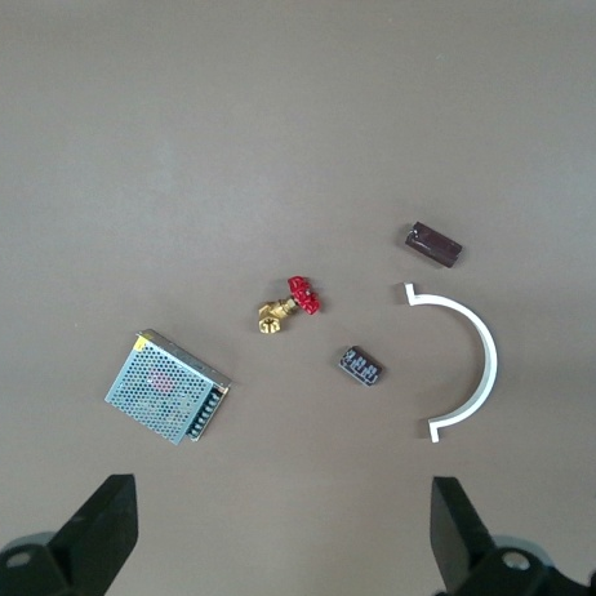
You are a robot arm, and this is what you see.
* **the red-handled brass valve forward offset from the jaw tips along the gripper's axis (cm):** 42.4
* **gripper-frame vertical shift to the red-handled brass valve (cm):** up by 4.6
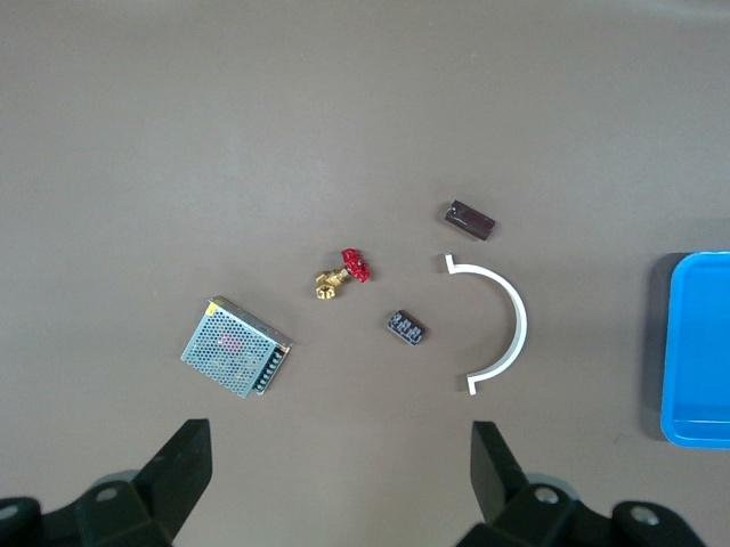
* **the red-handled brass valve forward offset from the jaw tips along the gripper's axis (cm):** 44.2
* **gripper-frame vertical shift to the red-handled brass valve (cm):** up by 2.2
